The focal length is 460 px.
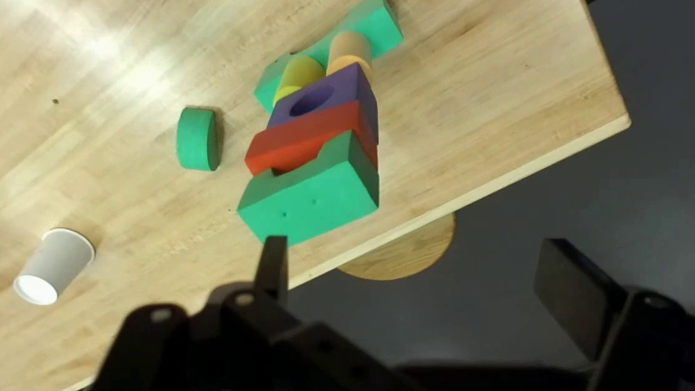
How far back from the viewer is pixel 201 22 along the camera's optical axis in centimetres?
49.3

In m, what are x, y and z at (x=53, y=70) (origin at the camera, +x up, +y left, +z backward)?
(0.147, 0.345, -0.526)

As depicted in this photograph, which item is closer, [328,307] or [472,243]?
[472,243]

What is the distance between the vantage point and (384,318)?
230.0cm

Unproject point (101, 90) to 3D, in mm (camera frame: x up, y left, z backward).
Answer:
(126, 295, -539)

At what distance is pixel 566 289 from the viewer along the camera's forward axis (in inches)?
5.70

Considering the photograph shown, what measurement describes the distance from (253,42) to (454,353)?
2.345 metres

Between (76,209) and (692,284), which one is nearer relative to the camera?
(76,209)

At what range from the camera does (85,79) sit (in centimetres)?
53.1

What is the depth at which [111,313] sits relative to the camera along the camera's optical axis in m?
0.770

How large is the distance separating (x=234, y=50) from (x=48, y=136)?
0.279 m

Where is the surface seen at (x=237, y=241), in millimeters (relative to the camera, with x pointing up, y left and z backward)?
(-68, 164, -670)

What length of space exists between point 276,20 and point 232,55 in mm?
65

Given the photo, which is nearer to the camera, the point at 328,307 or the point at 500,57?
the point at 500,57

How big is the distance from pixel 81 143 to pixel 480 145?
509mm

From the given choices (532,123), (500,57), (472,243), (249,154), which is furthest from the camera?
(472,243)

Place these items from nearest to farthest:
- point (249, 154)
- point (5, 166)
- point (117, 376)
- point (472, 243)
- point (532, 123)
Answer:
point (117, 376), point (249, 154), point (532, 123), point (5, 166), point (472, 243)

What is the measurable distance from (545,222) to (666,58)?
0.688 m

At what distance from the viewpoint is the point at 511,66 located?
52.0cm

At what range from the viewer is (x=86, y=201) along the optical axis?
0.634 metres

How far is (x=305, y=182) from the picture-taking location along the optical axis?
24.8cm

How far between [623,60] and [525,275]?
1.015 metres

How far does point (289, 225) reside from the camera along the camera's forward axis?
266 mm
